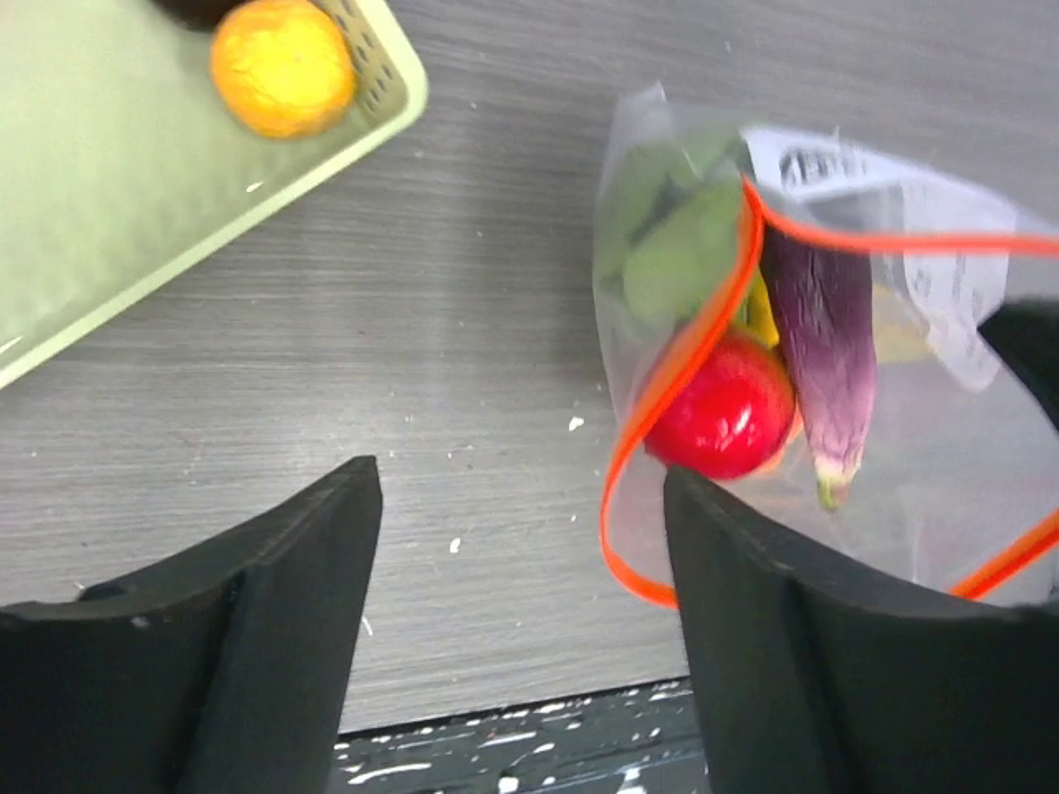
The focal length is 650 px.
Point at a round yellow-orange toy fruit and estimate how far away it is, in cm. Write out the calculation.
Pixel: (282, 65)
Edges: (210, 69), (353, 69)
Size in pixels = 353 - 210 = 143 px
Physical size ≈ 6.0 cm
Distance from the camera = focal length * physical size / size in pixels = 650 * 6.0 / 143 = 27.3 cm
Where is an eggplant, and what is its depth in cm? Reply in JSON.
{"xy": [829, 359], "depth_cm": 23.9}
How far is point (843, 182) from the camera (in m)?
0.185
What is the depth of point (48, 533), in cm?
32.3
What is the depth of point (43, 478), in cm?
31.9
